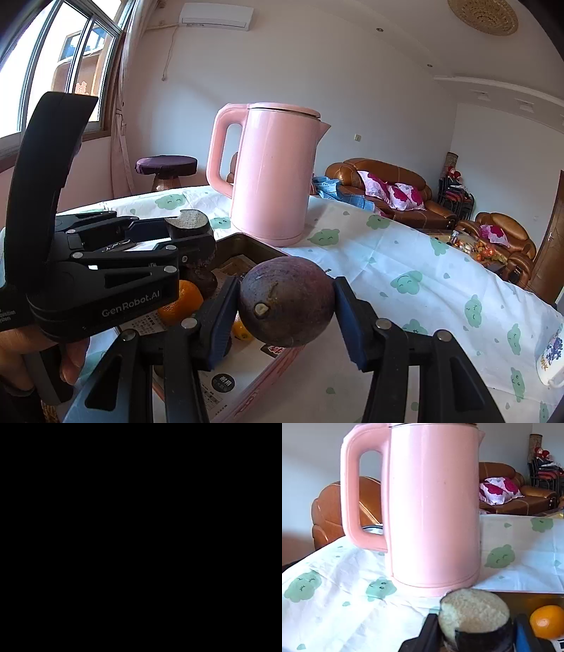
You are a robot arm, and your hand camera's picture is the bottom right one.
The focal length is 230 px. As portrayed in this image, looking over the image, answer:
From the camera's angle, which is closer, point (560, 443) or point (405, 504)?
point (405, 504)

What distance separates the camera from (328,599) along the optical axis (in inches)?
11.56

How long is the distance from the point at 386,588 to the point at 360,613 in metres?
0.061

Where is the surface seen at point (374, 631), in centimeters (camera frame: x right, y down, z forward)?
(-5.7, 10.0, 23.7)

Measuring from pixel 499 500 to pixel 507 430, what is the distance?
1.868 m

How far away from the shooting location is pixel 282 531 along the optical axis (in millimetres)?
1939

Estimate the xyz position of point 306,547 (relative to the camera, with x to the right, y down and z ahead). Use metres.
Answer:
(-1.201, 0.070, 2.125)

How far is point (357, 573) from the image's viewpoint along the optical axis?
354 mm

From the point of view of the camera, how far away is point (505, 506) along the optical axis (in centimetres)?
249.2

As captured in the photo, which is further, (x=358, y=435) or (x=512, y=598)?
(x=358, y=435)

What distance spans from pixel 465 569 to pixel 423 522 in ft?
0.285

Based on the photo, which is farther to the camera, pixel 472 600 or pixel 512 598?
pixel 512 598

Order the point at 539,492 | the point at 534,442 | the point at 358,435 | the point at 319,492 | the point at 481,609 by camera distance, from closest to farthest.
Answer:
the point at 481,609, the point at 358,435, the point at 319,492, the point at 539,492, the point at 534,442

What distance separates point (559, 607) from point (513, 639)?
0.133 meters

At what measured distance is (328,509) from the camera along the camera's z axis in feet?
5.110

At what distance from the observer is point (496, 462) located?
11.667 feet

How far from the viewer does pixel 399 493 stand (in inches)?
10.81

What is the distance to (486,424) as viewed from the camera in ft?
10.639

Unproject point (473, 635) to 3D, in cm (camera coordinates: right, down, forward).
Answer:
(2.1, 4.2, 9.0)

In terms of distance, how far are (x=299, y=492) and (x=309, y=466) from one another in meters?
0.250

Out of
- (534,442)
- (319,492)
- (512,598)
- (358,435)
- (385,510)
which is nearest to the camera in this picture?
(512,598)

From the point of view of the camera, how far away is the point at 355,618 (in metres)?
0.258

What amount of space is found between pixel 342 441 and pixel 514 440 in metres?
3.061
